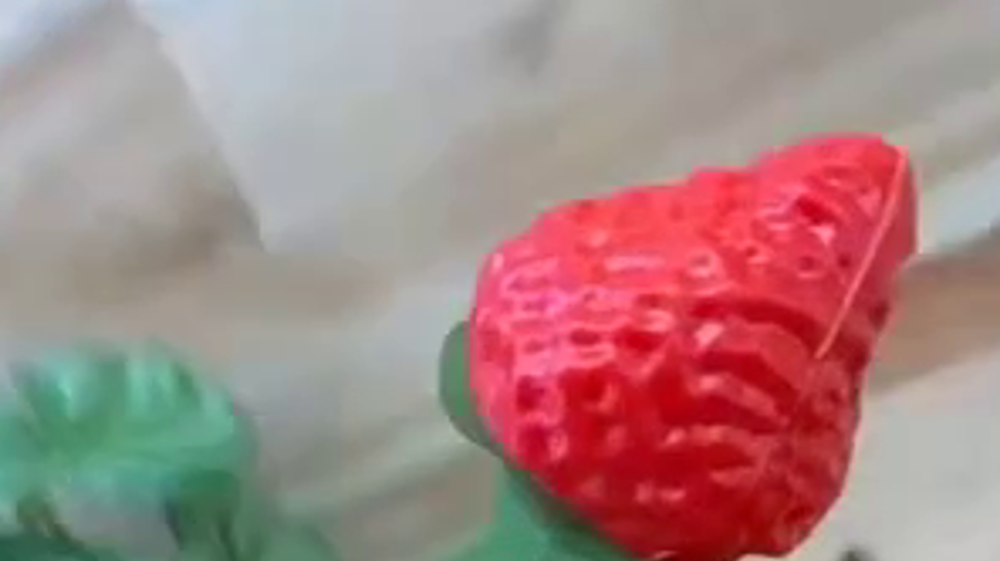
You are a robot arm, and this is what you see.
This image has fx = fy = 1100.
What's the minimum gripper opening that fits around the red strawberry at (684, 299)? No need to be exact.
My estimate is 0.03 meters.

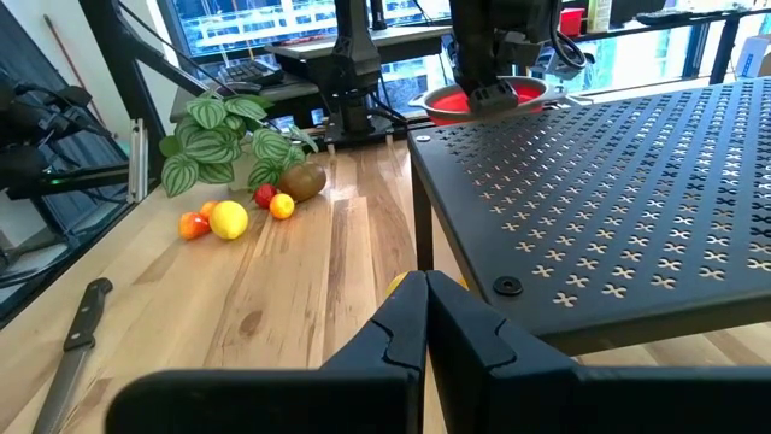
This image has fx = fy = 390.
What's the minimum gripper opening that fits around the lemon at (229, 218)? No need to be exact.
My estimate is 0.04 meters.

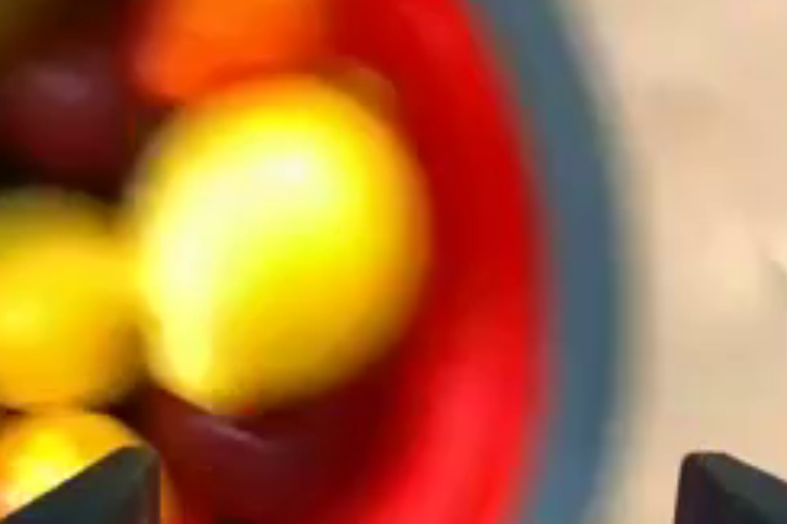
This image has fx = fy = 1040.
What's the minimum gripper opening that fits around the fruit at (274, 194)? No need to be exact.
My estimate is 0.04 meters.

